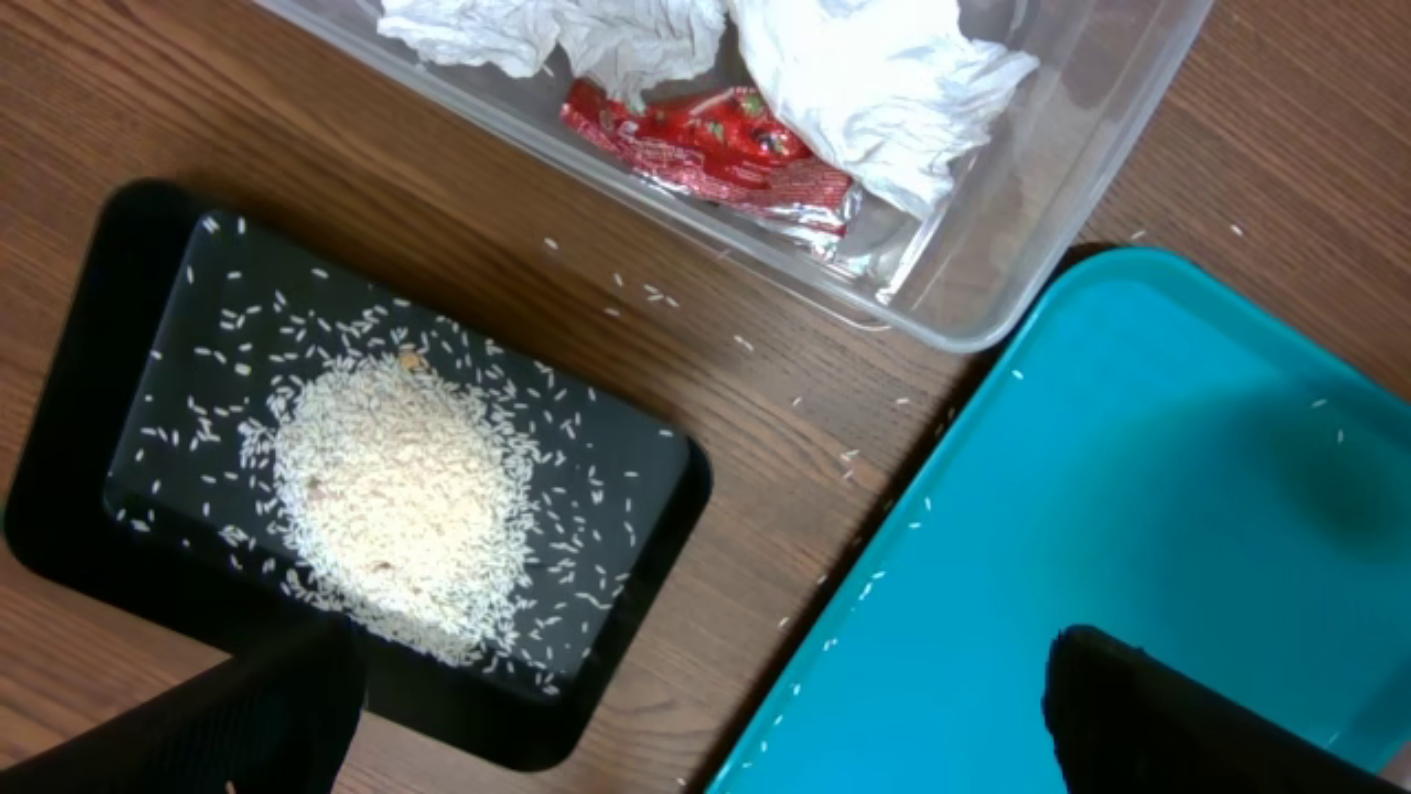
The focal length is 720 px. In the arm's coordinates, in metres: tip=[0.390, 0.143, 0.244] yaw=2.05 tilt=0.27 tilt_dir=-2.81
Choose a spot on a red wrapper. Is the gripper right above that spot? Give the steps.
Red wrapper: pixel (713, 146)
Going straight down, the gripper lands at: (685, 369)
Offset right in the image: about 0.011 m
Offset up in the image: about 0.096 m
Image right, in the arm's axes = (cos(yaw), sin(yaw)) = (cos(2.05), sin(2.05)) = (-0.461, 0.887)
Image up, in the arm's axes = (-sin(yaw), cos(yaw)) = (-0.887, -0.461)
Move = offset right * image right + offset up * image up = 0.011 * (-0.461, 0.887) + 0.096 * (-0.887, -0.461) = (-0.090, -0.034) m
Target = tip + move = (0.390, 0.143) + (-0.090, -0.034) = (0.300, 0.109) m
Distance to move = sqrt((-0.090)^2 + (-0.034)^2) = 0.096 m
Lined up (within 0.02 m)? 0.096 >= 0.02, so no
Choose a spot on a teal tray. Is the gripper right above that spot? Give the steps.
Teal tray: pixel (1158, 497)
Going straight down, the gripper lands at: (685, 369)
Offset right in the image: about 0.237 m
Offset up in the image: about -0.065 m
Image right, in the arm's axes = (cos(yaw), sin(yaw)) = (cos(2.05), sin(2.05)) = (-0.461, 0.887)
Image up, in the arm's axes = (-sin(yaw), cos(yaw)) = (-0.887, -0.461)
Move = offset right * image right + offset up * image up = 0.237 * (-0.461, 0.887) + (-0.065) * (-0.887, -0.461) = (-0.052, 0.240) m
Target = tip + move = (0.390, 0.143) + (-0.052, 0.240) = (0.338, 0.383) m
Distance to move = sqrt((-0.052)^2 + 0.240^2) = 0.246 m
Lined up (within 0.02 m)? 0.246 >= 0.02, so no
